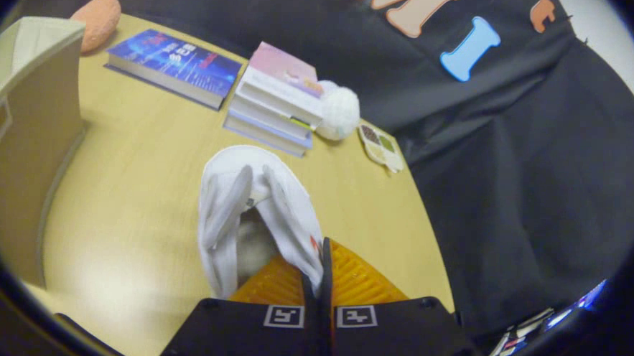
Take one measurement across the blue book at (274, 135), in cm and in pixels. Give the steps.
Actual size ≈ 16.4 cm
Edge pixels: (225, 120), (311, 147)
Apparent size = √((311 - 225)² + (147 - 120)²) = 90 px
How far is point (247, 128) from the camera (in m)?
0.390
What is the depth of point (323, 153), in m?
0.509
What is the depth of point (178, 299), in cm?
15.6
